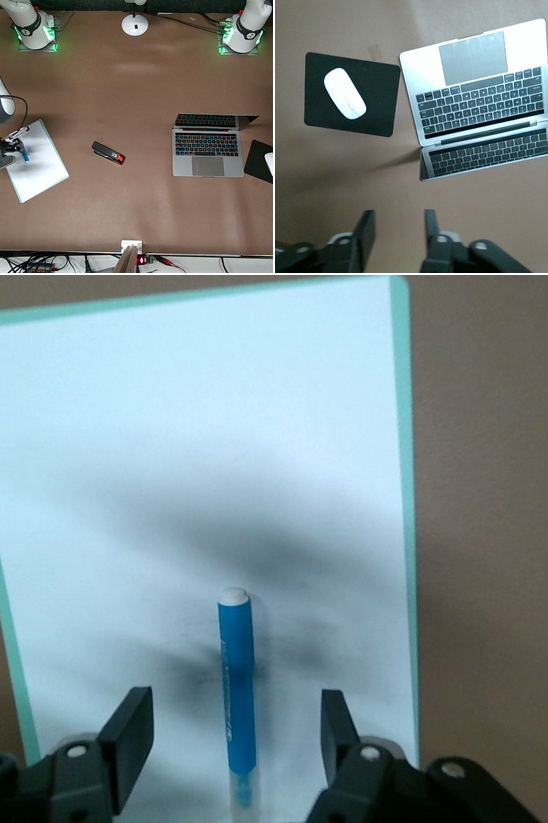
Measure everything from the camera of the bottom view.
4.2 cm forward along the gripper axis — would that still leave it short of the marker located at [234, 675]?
yes
